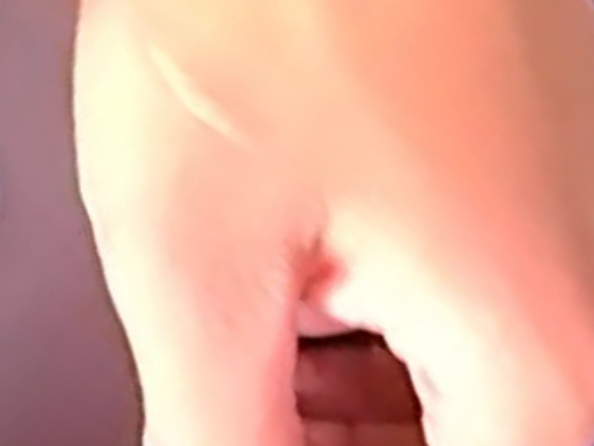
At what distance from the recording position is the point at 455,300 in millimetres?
166

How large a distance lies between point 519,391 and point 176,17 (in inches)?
2.38

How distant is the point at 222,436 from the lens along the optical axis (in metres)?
0.175

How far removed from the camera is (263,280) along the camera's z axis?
164mm

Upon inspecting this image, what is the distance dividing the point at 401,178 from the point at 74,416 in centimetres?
10.1

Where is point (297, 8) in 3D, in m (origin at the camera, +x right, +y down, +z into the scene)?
(0.000, -0.023, 0.154)

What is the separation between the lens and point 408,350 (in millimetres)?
177

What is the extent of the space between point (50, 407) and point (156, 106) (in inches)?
3.81

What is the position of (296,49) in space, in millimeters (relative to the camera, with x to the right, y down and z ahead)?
(0, -19, 155)

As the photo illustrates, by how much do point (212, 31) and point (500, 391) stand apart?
0.056 meters

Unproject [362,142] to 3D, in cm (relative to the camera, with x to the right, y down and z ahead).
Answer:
(0.7, -0.9, 15.8)

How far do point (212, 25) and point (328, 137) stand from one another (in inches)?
0.69

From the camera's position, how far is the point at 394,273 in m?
0.167

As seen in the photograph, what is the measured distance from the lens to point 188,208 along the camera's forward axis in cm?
16.4

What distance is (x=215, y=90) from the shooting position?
158 mm

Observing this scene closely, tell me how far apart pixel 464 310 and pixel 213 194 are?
3.2 centimetres

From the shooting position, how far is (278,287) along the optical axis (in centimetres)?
16.5

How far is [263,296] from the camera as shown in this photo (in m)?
0.165
